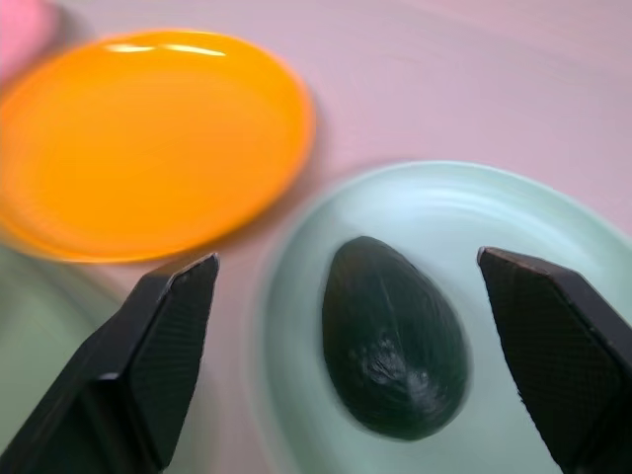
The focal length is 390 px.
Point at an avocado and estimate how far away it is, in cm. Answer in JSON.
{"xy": [394, 342], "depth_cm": 13.2}
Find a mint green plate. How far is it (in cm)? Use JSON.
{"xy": [513, 237], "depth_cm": 20.3}
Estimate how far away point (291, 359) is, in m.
0.156
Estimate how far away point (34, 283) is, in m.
0.189
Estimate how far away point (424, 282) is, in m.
0.157
